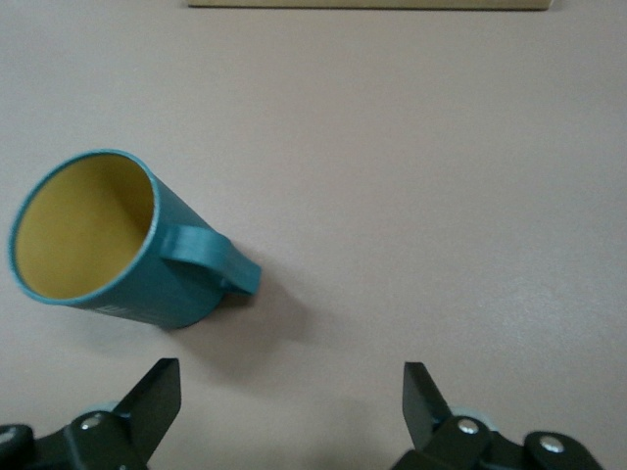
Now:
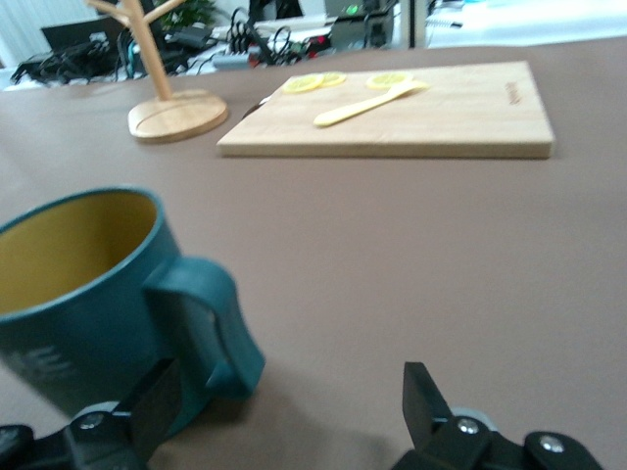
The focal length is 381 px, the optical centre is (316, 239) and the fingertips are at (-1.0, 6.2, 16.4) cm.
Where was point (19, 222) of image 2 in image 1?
[28, 203]
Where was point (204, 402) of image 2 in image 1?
[221, 296]
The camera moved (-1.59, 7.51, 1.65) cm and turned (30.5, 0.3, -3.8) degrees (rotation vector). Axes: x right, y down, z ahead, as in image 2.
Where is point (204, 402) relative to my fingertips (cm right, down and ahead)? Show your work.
Match in image 1: (221, 296)
Lens distortion: small
With the camera's turn undone = (221, 296) rotated by (-30.5, -0.3, 3.8) degrees = (181, 538)
Parallax in y = 538 − 402 = 136 px
Pixels from centre = 538 − 239 = 299 px
Depth = (focal length × move down − pixels from centre × move ahead) / parallax = (381 × 7.51 − 299 × 1.65) / 136 = (2861.31 − 493.35) / 136 = 2367.96 / 136 = 17.4 cm
Right of the camera = (x − centre x) × depth / focal length = (204 − 316) × 17.4 / 381 = -5.1 cm
Down from the camera = (y − centre y) × depth / focal length = (402 − 239) × 17.4 / 381 = 7.4 cm
Offset = (right, down, depth) − fingertips = (-5.1, 7.4, 17.4) − (-1.0, 6.2, 16.4) = (-4.1, 1.2, 1.0) cm
Between the fingers? maybe
